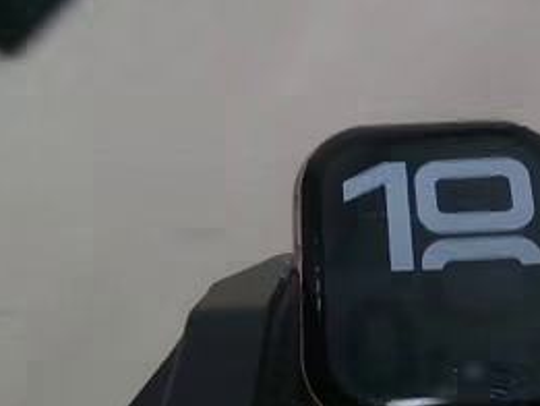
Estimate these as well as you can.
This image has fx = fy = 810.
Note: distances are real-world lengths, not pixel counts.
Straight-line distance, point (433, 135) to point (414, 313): 23 millimeters.
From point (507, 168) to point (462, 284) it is 16 millimeters.
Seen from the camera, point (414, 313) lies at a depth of 89 millimeters.
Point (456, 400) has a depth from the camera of 84 millimeters.
